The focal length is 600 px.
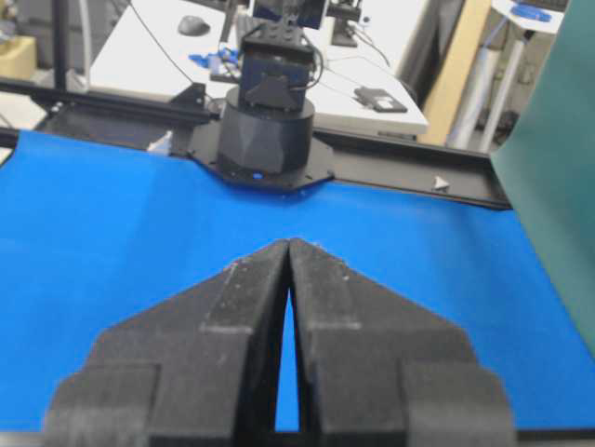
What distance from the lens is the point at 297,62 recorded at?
543 mm

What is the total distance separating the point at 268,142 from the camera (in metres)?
0.582

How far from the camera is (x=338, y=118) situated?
3.353ft
